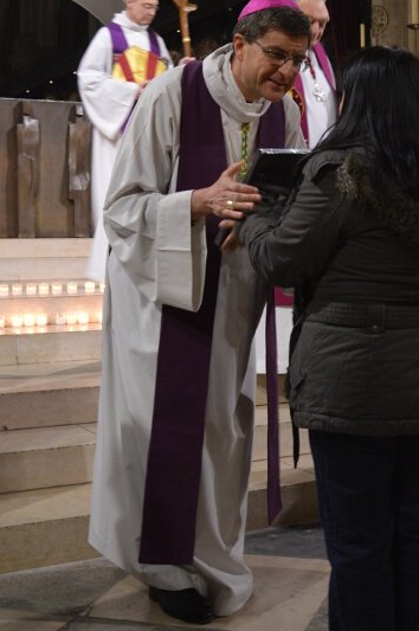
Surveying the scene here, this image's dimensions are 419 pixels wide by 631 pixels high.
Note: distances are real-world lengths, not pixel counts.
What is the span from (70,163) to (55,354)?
2.69 metres

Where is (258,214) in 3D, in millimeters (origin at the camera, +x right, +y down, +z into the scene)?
(116, -238, 2549)

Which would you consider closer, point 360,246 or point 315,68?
point 360,246

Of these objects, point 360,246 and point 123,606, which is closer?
point 360,246

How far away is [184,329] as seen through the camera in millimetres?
3091

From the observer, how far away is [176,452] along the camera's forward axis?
3096 millimetres

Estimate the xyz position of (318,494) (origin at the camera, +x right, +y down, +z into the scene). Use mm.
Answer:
(253, 407, 2515)

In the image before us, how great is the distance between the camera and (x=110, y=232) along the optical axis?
3141 millimetres

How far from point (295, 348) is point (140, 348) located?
794mm

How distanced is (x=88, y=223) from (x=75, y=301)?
2036 millimetres

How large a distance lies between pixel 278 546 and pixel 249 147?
1462mm

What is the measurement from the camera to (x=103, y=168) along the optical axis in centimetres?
612

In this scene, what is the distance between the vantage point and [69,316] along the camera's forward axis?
6216mm

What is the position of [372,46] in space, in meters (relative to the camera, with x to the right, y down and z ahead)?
(0.36, -0.60, 2.36)

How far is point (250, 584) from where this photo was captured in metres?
3.22

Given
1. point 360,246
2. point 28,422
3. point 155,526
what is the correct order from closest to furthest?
point 360,246, point 155,526, point 28,422

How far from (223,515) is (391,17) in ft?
36.7

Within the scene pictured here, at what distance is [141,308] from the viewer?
10.4 feet

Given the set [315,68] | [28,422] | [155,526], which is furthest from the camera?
[315,68]

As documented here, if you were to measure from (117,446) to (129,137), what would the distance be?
2.91 ft

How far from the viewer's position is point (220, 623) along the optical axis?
3.11 meters

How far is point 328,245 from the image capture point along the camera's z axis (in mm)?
2302

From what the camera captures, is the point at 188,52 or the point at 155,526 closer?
the point at 155,526
